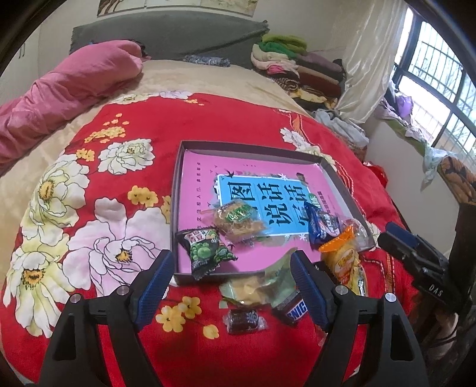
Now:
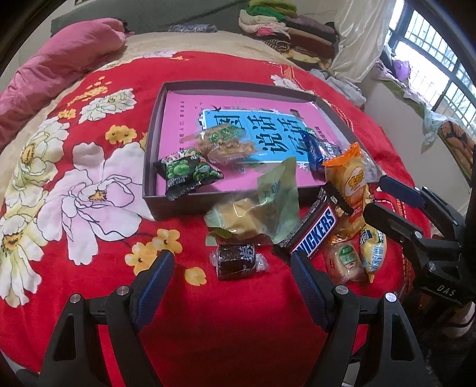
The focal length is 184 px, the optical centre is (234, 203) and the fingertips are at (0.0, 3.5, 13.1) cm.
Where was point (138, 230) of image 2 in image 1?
[166, 297]
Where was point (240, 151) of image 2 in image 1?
[251, 230]
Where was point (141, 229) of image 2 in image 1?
[169, 296]
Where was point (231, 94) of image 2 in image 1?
[244, 157]
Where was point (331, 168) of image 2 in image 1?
[325, 253]
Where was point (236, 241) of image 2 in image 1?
[244, 308]
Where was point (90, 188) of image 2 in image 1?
[115, 244]
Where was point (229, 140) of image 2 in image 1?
[243, 221]
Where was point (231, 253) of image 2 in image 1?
[240, 317]
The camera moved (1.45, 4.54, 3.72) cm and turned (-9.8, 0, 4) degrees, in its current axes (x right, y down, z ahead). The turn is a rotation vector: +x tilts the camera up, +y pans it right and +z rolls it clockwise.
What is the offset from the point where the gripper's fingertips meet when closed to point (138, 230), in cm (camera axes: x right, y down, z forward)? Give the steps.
Same point in image 1: (166, 297)
Lens distortion: significant, but it mostly cancels in the depth
Without the rotation = (166, 297) rotated by (9.8, 0, -4) degrees = (176, 264)
Parallax in x = 176 - 138 = 38 px
Pixels from centre = 176 - 234 = -58 px
Depth = (focal length * move right - pixels from centre * move ahead) / parallax = (184 * 1.45 - (-58) * 3.72) / 38 = (266.8 - (-215.76)) / 38 = 482.56 / 38 = 12.7 cm
Right of the camera ~ -7.4 cm
Down from the camera ~ 2.1 cm
Offset = (right, down, depth) - fingertips = (-7.4, 2.1, 12.7) - (0.0, 3.5, 13.1) = (-7.4, -1.4, -0.4) cm
Would closing now pinch that exact spot? no
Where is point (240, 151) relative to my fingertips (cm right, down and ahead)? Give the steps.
Same point in image 1: (251, 230)
Lens distortion: small
Without the rotation = (251, 230) rotated by (9.8, 0, -4) degrees = (252, 197)
Parallax in y = 197 - 151 = 46 px
Pixels from centre = 197 - 203 = -6 px
Depth = (focal length * move down - pixels from centre * move ahead) / parallax = (184 * 4.54 - (-6) * 3.72) / 46 = (835.36 - (-22.32)) / 46 = 857.68 / 46 = 18.6 cm
Right of the camera ~ 0.6 cm
Down from the camera ~ -5.5 cm
Offset = (right, down, depth) - fingertips = (0.6, -5.5, 18.6) - (0.0, 3.5, 13.1) = (0.6, -9.0, 5.5) cm
Would closing now pinch that exact spot? no
